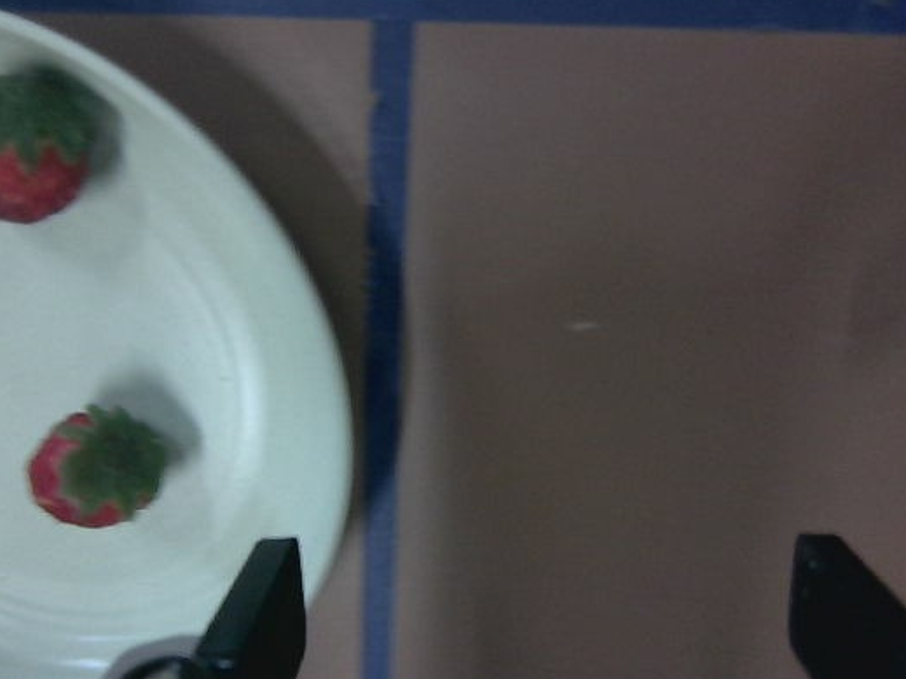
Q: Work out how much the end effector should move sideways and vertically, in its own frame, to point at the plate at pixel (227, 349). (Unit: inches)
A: left by 3.0, then up by 1.3
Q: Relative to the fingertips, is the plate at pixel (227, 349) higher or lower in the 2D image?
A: higher
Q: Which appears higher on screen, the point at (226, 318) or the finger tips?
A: the point at (226, 318)
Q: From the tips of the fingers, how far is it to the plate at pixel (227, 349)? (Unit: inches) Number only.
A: 3.8
